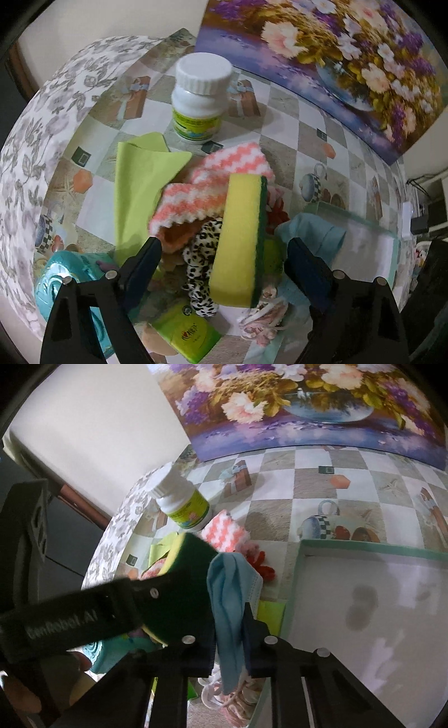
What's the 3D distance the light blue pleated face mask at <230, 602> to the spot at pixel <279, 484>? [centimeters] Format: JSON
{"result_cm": 20.3}
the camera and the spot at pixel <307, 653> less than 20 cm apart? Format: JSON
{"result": true}
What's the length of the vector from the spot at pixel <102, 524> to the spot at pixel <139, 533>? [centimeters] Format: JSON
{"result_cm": 122.7}
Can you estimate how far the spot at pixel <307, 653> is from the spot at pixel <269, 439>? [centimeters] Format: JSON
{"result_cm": 34.4}
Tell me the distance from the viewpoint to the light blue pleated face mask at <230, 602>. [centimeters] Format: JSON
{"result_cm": 10.1}
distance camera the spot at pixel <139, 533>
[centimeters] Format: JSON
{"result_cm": 32.2}
